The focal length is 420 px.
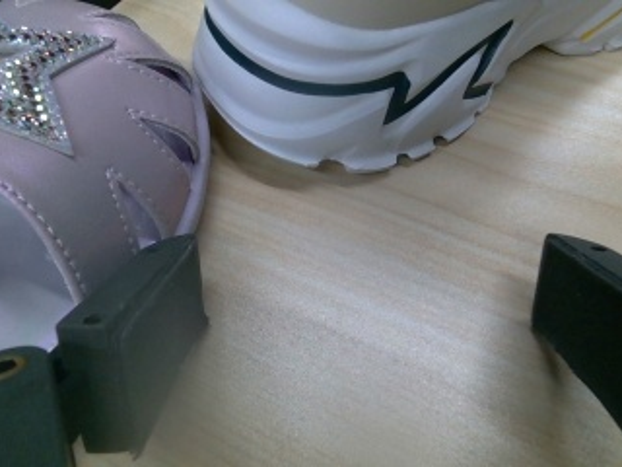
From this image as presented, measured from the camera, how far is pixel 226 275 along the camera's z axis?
0.109 metres

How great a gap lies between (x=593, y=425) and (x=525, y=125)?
8.3 cm

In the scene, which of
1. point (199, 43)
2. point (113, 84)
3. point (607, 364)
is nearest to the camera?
point (607, 364)

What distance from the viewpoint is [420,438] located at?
8.9 centimetres

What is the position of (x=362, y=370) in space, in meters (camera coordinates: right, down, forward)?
(0.012, 0.031, 0.096)

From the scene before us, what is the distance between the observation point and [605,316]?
2.71 inches

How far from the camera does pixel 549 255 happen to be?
0.269ft

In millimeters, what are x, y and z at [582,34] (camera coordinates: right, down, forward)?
(88, -65, 132)

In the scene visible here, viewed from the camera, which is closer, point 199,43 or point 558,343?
point 558,343

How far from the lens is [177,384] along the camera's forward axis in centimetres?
9.7

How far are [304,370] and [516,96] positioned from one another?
0.106 m

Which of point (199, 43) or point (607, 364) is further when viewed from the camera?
point (199, 43)

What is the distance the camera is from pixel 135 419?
0.062m

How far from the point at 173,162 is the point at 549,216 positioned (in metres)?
0.097

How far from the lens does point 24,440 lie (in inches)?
1.78

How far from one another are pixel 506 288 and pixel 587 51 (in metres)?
0.095

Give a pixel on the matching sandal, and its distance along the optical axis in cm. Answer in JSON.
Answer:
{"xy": [6, 195], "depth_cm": 7.1}

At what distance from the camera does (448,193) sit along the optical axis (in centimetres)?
11.6
